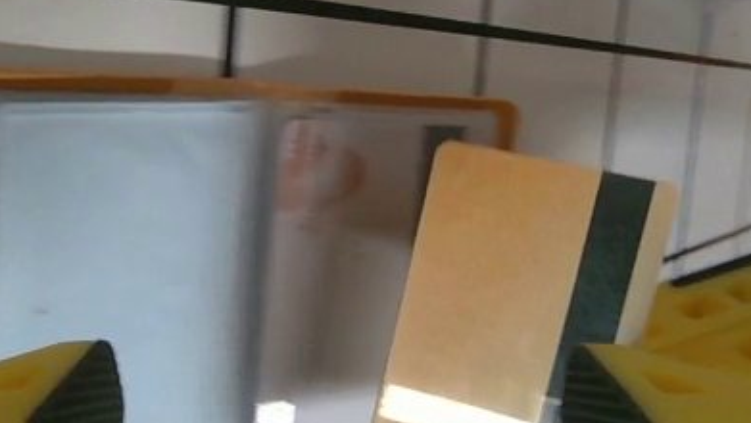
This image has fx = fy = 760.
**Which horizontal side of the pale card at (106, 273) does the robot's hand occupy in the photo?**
right

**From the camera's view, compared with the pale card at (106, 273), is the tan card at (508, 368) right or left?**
right

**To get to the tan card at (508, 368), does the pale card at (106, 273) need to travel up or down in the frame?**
down

